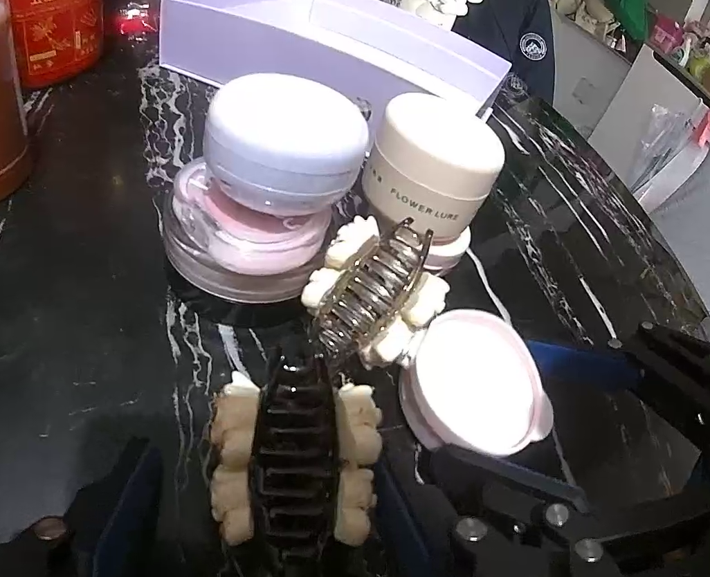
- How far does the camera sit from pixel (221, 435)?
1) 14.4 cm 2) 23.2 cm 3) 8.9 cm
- 3
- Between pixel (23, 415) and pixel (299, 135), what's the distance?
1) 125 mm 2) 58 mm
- 1
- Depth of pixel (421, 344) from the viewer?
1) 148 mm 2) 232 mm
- 1
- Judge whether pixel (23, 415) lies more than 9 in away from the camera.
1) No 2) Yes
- 1
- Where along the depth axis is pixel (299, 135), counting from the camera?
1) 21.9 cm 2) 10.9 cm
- 2
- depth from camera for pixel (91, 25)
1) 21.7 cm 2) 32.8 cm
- 1
